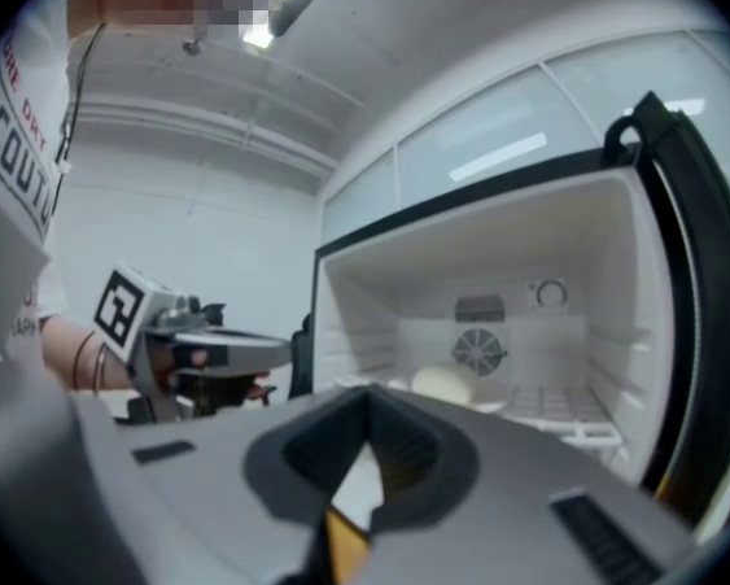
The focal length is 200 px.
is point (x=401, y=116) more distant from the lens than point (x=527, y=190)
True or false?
true
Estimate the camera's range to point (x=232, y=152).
159.2 centimeters
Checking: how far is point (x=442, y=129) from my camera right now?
91.9 centimeters
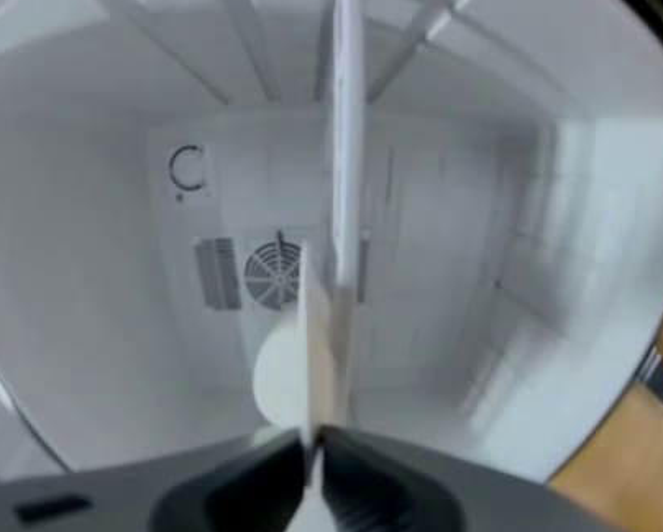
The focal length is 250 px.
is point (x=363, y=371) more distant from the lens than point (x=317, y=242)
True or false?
true
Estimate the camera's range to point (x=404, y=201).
25.0 centimeters
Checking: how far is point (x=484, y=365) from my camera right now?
25.8 centimeters
